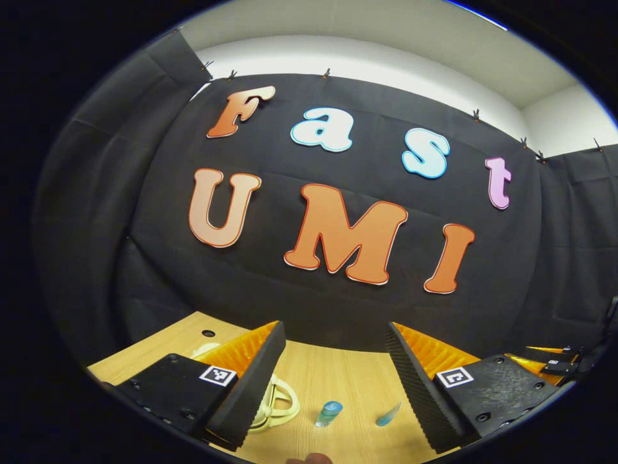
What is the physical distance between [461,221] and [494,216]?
20.6cm

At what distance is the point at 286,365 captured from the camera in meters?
0.633

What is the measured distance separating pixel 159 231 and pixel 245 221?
46.9 cm

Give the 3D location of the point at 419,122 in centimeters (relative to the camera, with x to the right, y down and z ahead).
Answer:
(45.9, -55.3, 68.3)

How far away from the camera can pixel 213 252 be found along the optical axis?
2.491 ft

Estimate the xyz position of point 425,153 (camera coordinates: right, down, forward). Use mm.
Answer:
(454, -363, 672)

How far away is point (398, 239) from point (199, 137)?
99.5 cm

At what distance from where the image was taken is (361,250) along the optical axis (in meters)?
0.699

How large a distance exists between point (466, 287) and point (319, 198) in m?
0.737

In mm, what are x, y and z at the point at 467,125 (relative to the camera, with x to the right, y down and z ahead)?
(766, -627, 668)

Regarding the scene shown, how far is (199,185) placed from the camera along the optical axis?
75.0cm

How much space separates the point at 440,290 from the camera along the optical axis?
26.09 inches

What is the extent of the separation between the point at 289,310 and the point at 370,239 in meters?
0.438

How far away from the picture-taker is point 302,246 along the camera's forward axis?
715mm

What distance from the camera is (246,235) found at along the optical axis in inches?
29.05

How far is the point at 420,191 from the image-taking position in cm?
67.8

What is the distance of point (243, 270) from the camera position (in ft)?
2.459

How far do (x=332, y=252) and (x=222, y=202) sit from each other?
1.540 ft
